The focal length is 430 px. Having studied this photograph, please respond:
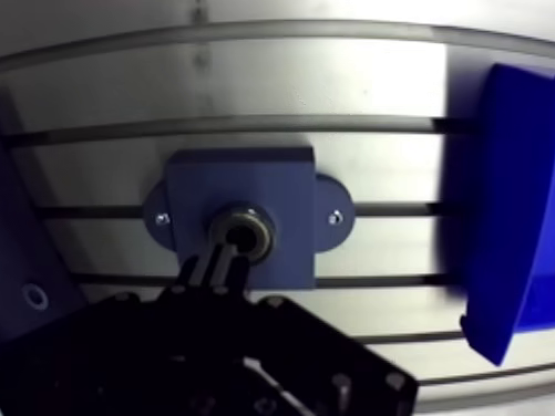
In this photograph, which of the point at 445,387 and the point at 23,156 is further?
the point at 445,387

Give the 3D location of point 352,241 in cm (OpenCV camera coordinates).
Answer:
(4.4, 2.0, 24.6)

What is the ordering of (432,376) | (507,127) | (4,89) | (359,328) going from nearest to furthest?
(507,127)
(4,89)
(359,328)
(432,376)

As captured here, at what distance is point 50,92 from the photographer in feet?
0.705

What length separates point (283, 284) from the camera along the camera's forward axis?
231 mm

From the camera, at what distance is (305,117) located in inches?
8.78

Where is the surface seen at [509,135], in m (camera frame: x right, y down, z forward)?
(0.114, -0.037, 0.185)

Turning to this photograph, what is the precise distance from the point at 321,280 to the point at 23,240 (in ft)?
0.627

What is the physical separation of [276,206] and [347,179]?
4.5 cm

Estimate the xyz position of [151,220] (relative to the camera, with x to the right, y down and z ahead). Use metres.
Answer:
(-0.072, 0.007, 0.236)

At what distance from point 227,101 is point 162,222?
0.078 metres

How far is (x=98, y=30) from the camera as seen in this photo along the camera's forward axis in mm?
200

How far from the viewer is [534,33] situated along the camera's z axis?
187mm

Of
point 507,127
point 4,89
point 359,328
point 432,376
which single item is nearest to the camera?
point 507,127

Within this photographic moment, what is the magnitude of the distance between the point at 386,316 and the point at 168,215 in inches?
6.05

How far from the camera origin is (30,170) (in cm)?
23.7

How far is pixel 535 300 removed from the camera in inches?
9.35

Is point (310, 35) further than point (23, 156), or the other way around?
point (23, 156)

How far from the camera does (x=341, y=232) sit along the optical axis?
232 millimetres

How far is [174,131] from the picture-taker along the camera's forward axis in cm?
22.8

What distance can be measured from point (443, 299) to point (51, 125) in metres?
0.271

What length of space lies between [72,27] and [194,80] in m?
0.079

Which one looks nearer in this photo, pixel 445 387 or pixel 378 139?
pixel 378 139
